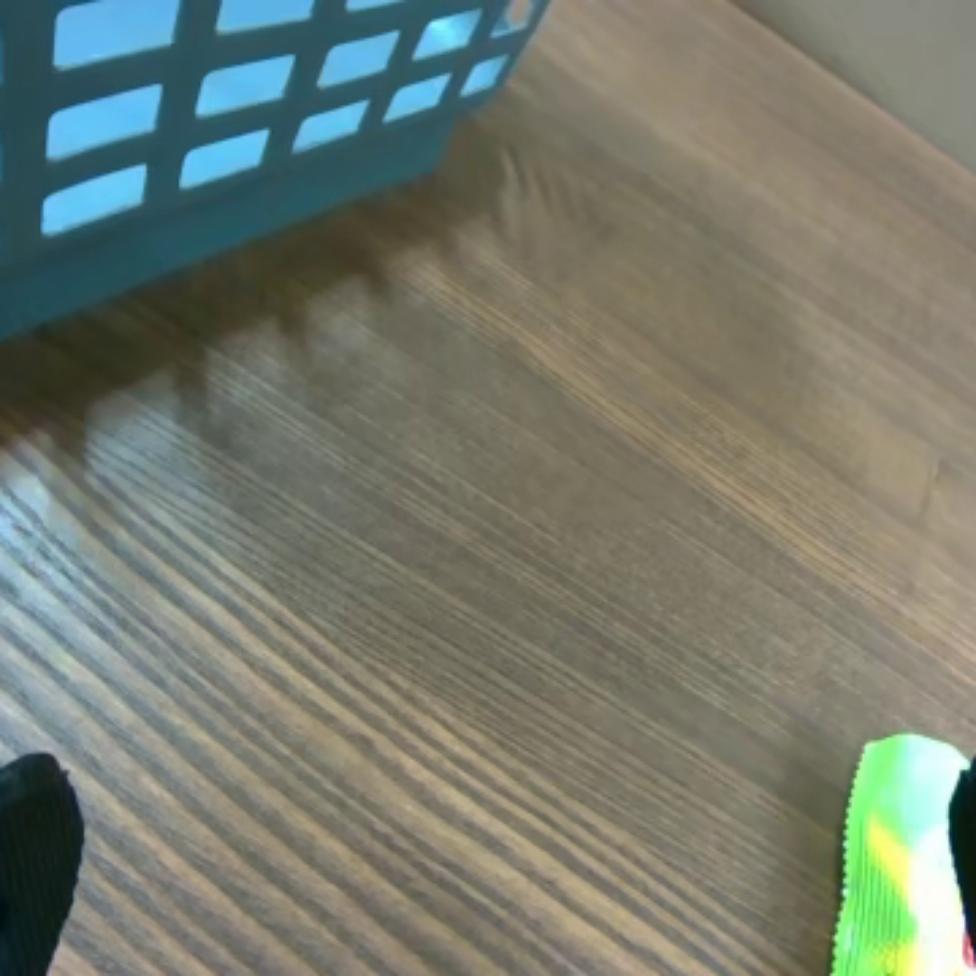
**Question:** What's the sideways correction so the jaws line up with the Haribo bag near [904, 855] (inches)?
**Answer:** 4.0 inches right.

